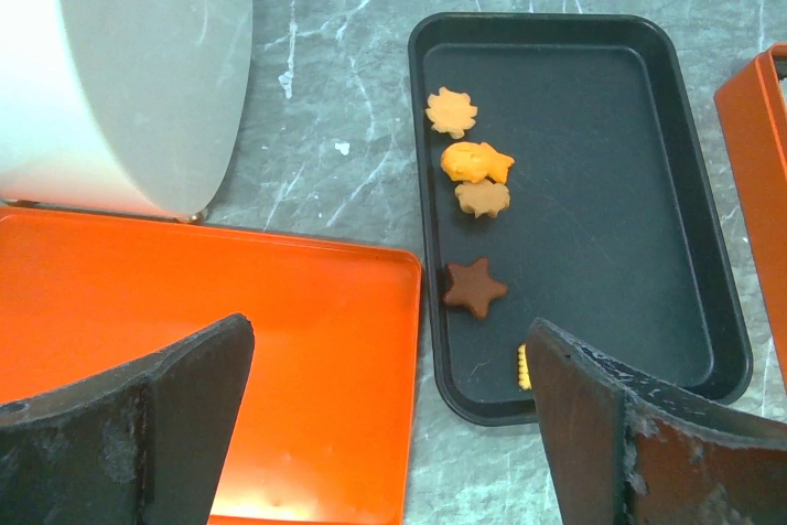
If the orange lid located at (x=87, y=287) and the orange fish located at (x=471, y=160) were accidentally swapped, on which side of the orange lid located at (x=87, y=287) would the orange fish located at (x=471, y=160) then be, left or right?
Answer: Left.
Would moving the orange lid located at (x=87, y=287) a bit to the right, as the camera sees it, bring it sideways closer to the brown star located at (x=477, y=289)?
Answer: Yes.
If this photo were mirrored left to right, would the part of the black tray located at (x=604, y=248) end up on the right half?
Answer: No.
